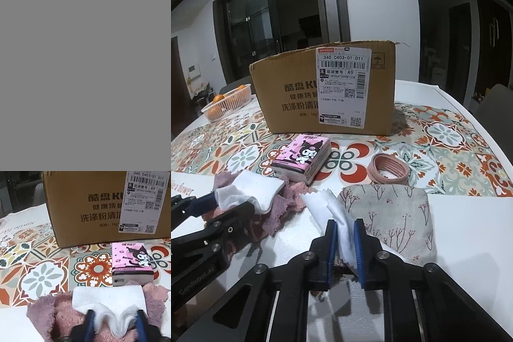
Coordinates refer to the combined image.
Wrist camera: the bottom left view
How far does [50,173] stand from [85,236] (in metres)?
0.126

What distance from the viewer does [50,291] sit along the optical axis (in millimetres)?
190

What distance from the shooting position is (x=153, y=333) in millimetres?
73

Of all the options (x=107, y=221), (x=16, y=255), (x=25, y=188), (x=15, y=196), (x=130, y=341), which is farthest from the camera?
(x=25, y=188)

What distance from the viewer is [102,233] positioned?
0.252m

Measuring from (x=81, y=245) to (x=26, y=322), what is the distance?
0.543 feet

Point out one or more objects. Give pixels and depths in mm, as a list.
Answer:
- pink tissue pack [132,263]: 168 mm
- cardboard box [112,202]: 217 mm

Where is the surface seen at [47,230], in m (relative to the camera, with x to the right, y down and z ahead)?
(-0.101, -0.069, 0.364)

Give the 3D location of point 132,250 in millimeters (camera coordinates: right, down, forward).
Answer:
(64, -9, 189)

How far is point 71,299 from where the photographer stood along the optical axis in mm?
153

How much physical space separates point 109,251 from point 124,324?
153 mm

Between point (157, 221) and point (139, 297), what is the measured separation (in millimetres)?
167

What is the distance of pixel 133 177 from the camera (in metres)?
0.190

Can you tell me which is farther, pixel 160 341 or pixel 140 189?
pixel 140 189

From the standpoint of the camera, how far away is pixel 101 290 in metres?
0.148

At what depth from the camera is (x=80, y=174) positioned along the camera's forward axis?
19.0cm

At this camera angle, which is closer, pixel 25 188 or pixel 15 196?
pixel 15 196

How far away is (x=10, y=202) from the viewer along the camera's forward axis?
4.807 feet
